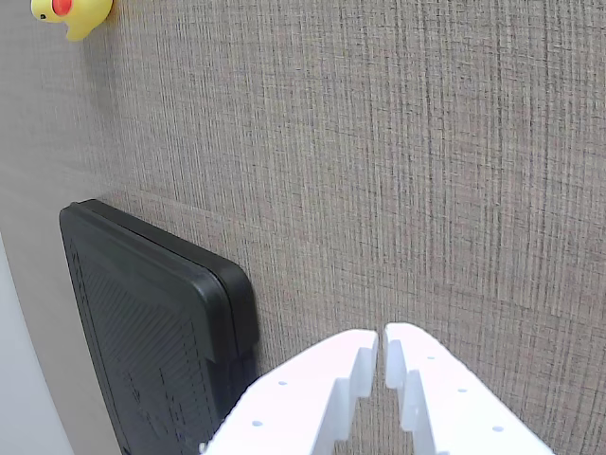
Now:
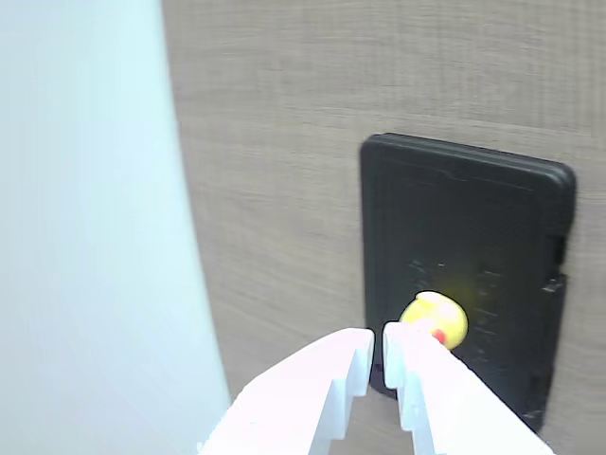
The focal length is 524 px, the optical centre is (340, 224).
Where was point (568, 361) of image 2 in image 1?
out of view
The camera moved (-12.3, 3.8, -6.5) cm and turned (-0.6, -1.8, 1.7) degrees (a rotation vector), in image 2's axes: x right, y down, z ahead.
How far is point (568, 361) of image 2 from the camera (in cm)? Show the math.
In image 1: out of view, so can't triangulate
Depth ≈ 24.2 cm
